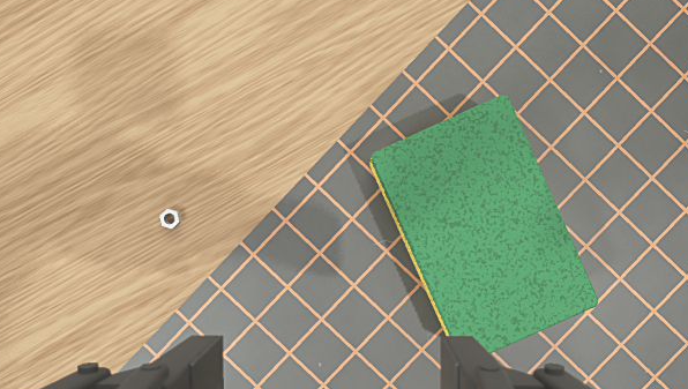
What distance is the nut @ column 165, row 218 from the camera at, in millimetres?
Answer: 292
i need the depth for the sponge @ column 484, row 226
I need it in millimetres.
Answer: 247
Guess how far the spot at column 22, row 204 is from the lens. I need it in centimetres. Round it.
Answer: 30
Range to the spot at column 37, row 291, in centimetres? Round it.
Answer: 30
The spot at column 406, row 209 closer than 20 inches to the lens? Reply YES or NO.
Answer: YES.
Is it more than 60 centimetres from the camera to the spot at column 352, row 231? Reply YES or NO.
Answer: NO.
